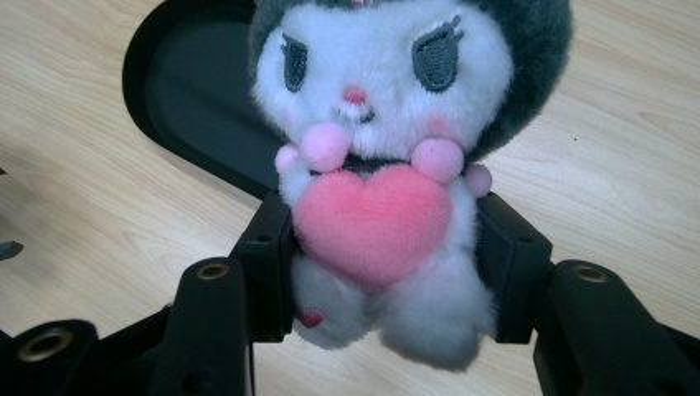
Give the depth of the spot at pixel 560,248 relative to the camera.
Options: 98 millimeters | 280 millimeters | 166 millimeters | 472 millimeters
280 millimeters
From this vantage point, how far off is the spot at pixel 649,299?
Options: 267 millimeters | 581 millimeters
267 millimeters
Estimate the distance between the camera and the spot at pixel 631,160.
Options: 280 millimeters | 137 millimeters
280 millimeters
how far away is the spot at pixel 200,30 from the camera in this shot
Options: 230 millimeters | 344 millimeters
344 millimeters
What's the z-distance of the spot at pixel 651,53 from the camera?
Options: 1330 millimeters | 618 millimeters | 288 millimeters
288 millimeters
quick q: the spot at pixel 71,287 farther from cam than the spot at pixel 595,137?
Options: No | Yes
Yes
